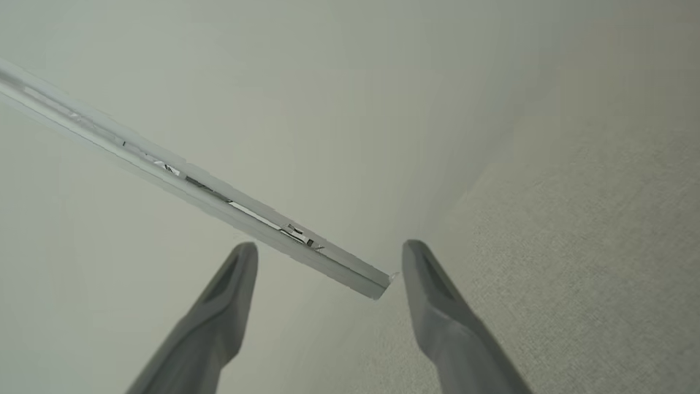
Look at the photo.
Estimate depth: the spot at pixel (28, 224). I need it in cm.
Somewhere near 64.9 cm.
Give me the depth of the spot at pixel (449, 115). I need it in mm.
666 mm or so.
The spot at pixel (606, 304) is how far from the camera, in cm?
About 20.7 cm.
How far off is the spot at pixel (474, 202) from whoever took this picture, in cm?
39.9 cm from the camera.
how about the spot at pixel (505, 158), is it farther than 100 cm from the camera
no
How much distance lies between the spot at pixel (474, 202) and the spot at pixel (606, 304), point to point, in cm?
I'd say 20.0 cm.
